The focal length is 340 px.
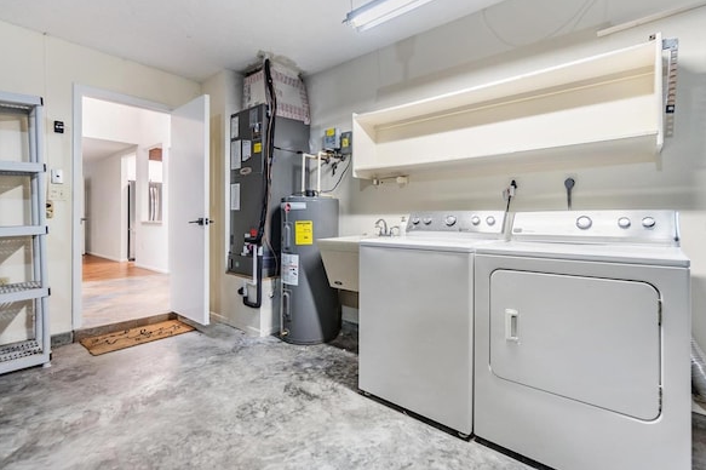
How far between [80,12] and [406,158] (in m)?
2.60

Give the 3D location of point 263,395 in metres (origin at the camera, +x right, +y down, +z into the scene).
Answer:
(-0.54, 0.97, 2.12)

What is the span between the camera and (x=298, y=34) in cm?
275

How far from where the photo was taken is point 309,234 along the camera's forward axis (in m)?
2.89

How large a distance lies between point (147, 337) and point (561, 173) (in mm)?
3559

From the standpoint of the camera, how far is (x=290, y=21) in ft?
8.42

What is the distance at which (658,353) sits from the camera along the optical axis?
123 centimetres

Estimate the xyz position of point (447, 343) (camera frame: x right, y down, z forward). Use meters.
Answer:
(0.47, 0.53, 1.70)

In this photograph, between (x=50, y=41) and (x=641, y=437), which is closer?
(x=641, y=437)

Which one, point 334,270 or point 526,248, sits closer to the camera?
point 526,248

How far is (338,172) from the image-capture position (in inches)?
127

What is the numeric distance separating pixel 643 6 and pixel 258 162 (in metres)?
2.81

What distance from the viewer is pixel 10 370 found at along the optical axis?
241cm

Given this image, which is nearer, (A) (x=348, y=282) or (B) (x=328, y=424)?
(B) (x=328, y=424)

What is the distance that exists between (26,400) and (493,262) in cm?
274

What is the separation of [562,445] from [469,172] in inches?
64.7

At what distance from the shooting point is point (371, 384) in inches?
80.5

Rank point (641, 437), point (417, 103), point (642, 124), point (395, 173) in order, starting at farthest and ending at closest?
1. point (395, 173)
2. point (417, 103)
3. point (642, 124)
4. point (641, 437)

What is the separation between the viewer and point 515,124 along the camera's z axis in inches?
85.6

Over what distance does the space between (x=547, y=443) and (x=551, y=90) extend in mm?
1883

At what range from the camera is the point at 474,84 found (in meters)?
2.41

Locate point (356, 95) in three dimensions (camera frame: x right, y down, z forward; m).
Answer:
(0.04, -1.27, 3.09)

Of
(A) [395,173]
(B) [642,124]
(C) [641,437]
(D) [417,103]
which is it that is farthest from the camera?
(A) [395,173]
